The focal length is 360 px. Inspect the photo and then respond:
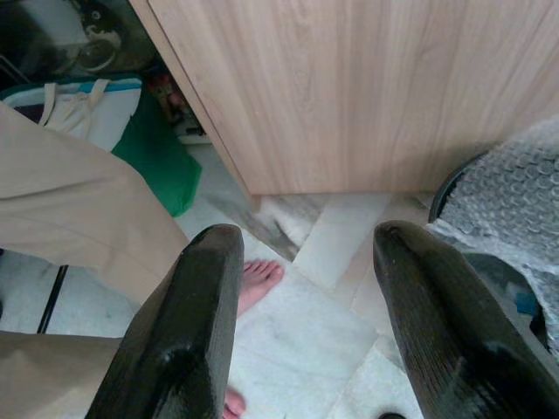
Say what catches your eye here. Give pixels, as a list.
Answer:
- green bag [153, 148]

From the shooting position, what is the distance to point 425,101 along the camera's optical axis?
0.490m

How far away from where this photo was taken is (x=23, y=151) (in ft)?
0.956

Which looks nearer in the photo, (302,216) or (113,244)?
(113,244)

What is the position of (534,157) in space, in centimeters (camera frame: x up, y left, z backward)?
(6.2, -31.1, -43.4)

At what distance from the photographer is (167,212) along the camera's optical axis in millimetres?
449

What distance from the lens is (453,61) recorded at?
426 mm

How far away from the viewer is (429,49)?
41.3 centimetres

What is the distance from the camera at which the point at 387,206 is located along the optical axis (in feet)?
2.666

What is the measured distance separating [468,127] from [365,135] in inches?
5.95

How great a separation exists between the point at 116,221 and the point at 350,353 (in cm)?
52.7

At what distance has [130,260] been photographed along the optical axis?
41.6cm

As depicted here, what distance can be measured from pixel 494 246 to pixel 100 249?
46.4 cm

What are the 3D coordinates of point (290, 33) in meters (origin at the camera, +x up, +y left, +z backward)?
(0.200, -0.010, -0.407)

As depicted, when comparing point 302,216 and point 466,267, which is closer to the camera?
point 466,267

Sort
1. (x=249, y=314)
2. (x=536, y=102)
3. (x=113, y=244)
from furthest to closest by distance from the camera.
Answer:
(x=249, y=314), (x=536, y=102), (x=113, y=244)

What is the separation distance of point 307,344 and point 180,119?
0.643m

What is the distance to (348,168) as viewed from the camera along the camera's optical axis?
669 mm
